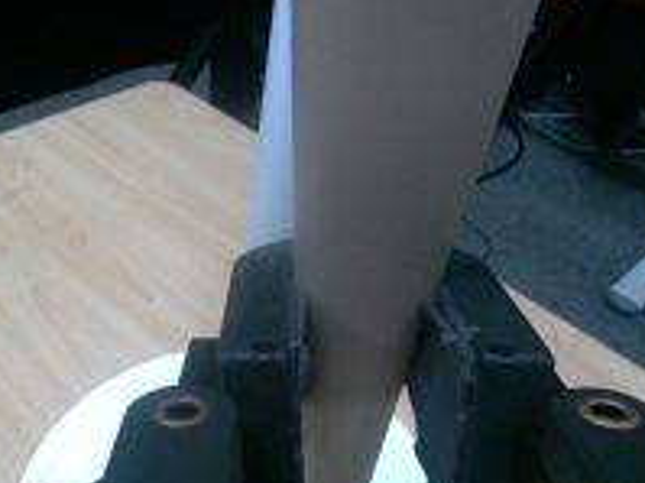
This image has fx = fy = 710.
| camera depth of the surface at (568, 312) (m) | 1.405 |
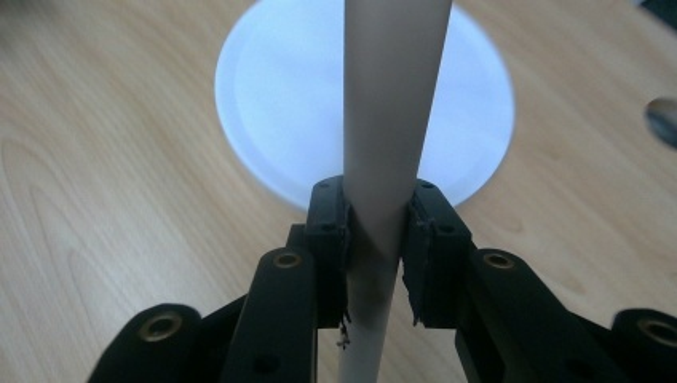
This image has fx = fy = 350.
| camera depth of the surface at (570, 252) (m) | 0.223 |
